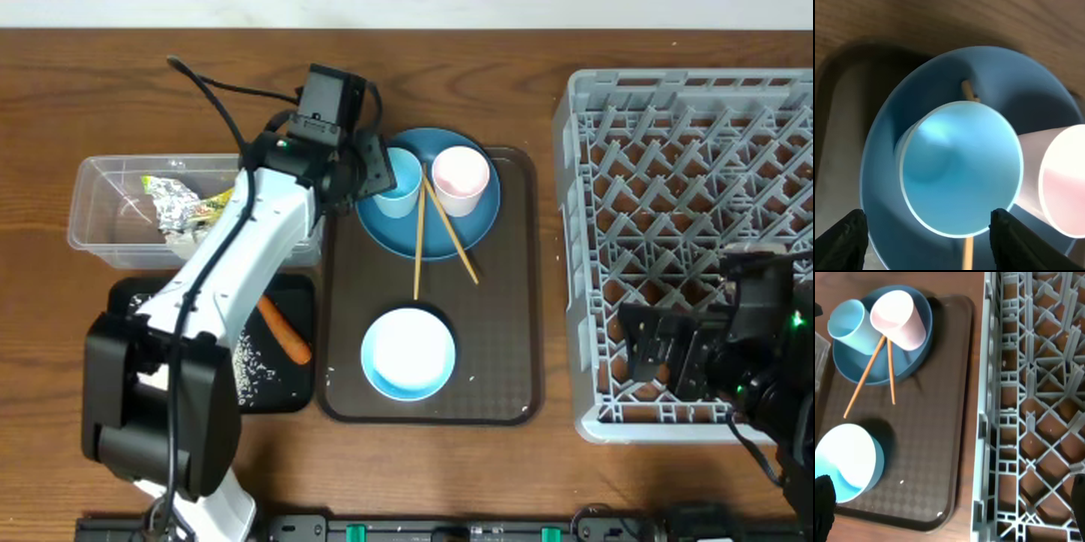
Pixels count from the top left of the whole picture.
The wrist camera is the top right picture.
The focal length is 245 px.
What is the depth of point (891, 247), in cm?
17.8
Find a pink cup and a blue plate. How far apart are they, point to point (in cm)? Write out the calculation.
Pink cup: pixel (1077, 180), depth ≈ 18.1 cm
Blue plate: pixel (881, 169), depth ≈ 19.2 cm
Gap in the image plane ≈ 14.9 cm
Depth gap = 19.2 - 18.1 = 1.1 cm
Distance = sqrt(gap in the image plane^2 + depth gap^2) = sqrt(14.9^2 + 1.1^2) = 14.9 cm
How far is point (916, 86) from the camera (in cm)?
17.8
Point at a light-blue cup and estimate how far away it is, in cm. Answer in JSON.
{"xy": [958, 165], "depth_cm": 20.9}
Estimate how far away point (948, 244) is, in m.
0.223
